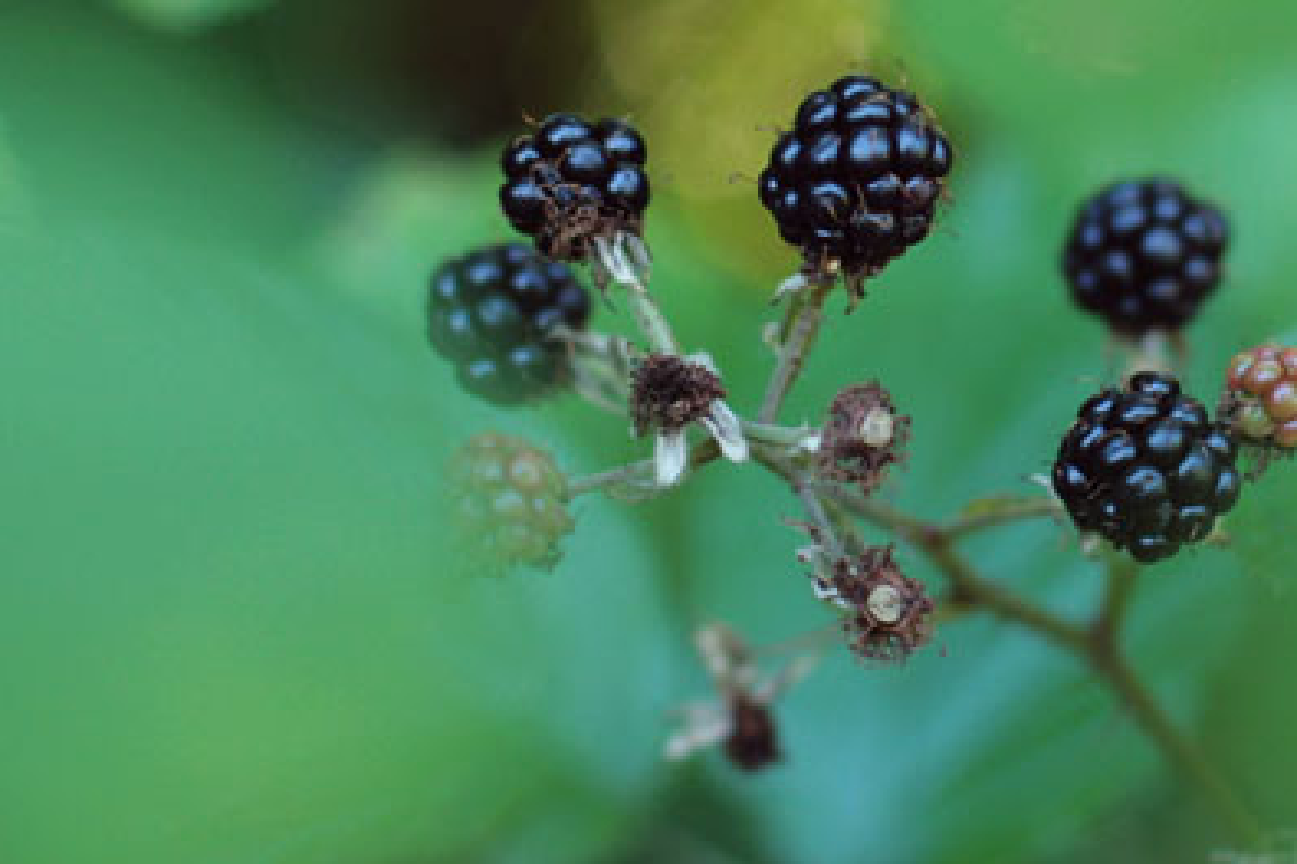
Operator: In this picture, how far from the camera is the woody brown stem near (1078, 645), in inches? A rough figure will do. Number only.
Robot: 9
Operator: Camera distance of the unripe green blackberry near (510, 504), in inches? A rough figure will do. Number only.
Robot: 8
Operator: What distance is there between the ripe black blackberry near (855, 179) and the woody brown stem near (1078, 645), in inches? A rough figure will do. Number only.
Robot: 2
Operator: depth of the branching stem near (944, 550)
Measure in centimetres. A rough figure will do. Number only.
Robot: 22
